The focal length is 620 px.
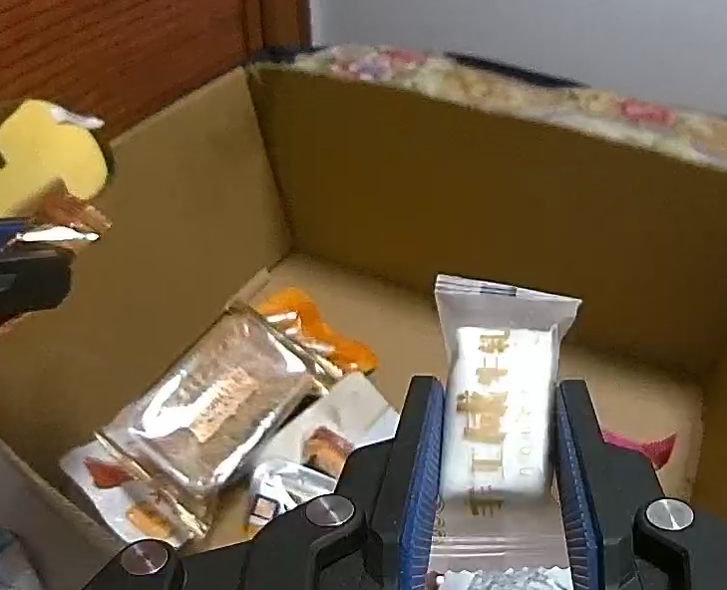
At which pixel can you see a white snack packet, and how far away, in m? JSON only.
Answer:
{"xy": [498, 386], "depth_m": 0.116}

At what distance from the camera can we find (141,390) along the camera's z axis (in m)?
0.315

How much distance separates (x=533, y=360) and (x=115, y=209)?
231mm

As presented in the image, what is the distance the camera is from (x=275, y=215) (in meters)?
0.379

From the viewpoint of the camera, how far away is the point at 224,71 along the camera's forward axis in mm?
1141

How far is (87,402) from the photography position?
285 millimetres

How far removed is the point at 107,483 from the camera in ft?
0.817

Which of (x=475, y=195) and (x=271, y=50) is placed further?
(x=271, y=50)

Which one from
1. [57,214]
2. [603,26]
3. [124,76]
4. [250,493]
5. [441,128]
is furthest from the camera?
[603,26]

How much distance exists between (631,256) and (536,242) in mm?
49

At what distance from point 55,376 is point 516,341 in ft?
0.767

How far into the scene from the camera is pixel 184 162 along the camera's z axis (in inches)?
12.25

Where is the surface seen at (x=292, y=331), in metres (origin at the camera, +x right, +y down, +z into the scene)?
(-0.037, 0.019, 0.322)

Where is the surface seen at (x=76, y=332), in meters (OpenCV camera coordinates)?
(-0.140, 0.020, 0.274)

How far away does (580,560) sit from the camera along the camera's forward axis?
0.075 m

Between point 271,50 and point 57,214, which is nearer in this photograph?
point 57,214

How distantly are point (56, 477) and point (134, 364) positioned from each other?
0.075 m

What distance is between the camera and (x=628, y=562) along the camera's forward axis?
0.068 metres
